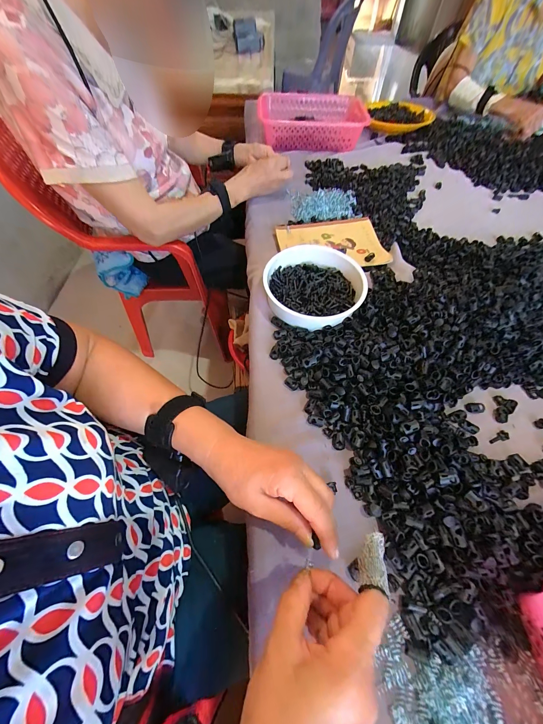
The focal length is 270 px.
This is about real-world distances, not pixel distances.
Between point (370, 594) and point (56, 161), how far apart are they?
0.70m

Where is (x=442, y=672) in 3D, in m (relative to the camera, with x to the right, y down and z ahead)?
(0.151, 0.274, 0.237)

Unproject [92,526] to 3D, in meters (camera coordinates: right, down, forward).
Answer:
(-0.135, 0.123, 0.202)

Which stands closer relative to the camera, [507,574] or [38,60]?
[507,574]

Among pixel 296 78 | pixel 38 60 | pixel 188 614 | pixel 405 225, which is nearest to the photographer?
pixel 188 614

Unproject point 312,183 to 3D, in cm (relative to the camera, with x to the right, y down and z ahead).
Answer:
(10.2, -44.9, 67.7)

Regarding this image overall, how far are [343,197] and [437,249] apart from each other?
232 millimetres

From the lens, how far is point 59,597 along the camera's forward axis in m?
0.17

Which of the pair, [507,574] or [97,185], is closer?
[507,574]

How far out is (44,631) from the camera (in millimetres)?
161

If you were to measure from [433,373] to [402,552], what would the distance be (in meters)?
0.21

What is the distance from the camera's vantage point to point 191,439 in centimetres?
27.1

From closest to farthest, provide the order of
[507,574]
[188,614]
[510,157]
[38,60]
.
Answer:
[507,574] → [188,614] → [38,60] → [510,157]

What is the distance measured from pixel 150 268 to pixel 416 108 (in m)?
0.98

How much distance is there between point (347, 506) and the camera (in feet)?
1.03

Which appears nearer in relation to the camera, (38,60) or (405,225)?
(38,60)

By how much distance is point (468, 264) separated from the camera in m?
0.48

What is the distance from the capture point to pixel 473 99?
33.38 inches

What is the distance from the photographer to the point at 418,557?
273 millimetres

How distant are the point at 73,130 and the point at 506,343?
2.349ft

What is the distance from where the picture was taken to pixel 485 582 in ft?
0.87

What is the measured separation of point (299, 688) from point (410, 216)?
758 mm

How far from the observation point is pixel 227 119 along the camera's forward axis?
1179 millimetres
